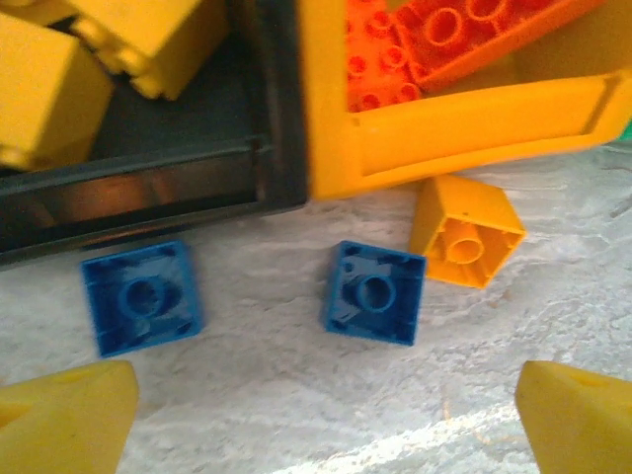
[request] Which direction, left or right, would the yellow-orange brick at column 466, row 229 travel in this view if relocated farther from the gripper on the same side?
[reply] Right.
[request] Would the black bin at column 148, row 183 be cut away before the middle if you cropped the photo bit by bit from its right side?
[reply] No.
[request] Which image half, left or right, should the arm drop a lid in so it shares a side with the part of the black bin at column 148, row 183?
[reply] Left.
[request] In the camera's view, which direction should the gripper travel to get farther from the blue brick at column 141, row 297, left or right?
[reply] Right.
[request] For the shortest reach from an image edge to the blue brick at column 141, row 297, should the arm enter from the right or left edge?
[reply] Left.
